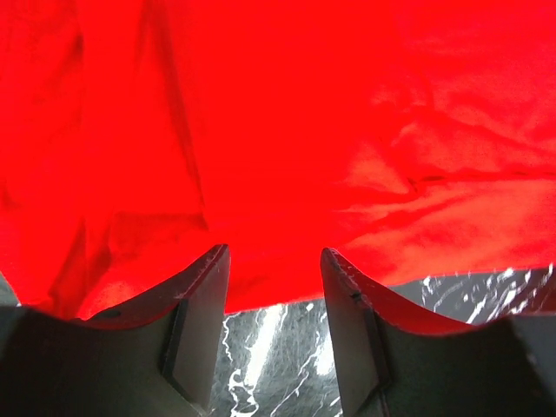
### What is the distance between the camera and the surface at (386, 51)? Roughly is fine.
17 cm

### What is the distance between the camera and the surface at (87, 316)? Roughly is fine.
18 cm

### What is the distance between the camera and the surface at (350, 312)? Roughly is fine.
9 cm

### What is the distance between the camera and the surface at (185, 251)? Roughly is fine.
19 cm

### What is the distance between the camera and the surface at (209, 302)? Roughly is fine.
11 cm

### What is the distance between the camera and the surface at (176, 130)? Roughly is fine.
16 cm

